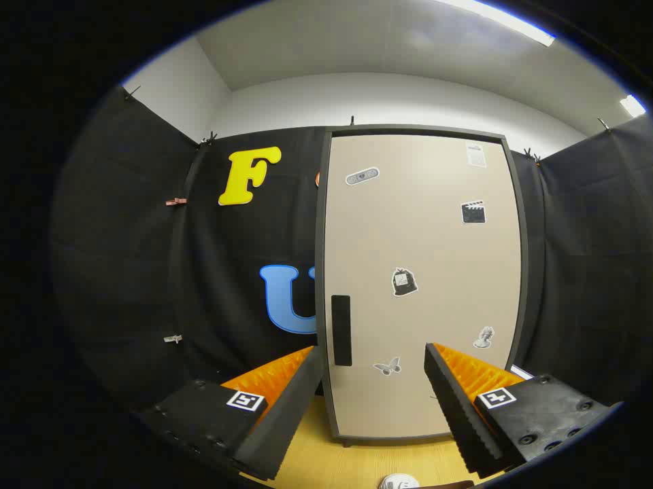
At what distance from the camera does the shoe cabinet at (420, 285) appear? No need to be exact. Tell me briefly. I'd estimate 32 cm.
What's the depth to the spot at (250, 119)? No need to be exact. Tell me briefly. I'd estimate 123 cm.
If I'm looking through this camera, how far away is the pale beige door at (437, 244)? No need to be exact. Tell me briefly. Looks like 32 cm.
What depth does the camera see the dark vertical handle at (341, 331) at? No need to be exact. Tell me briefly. Its depth is about 35 cm.
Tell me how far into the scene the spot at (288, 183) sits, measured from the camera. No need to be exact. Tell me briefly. 90 cm or so.
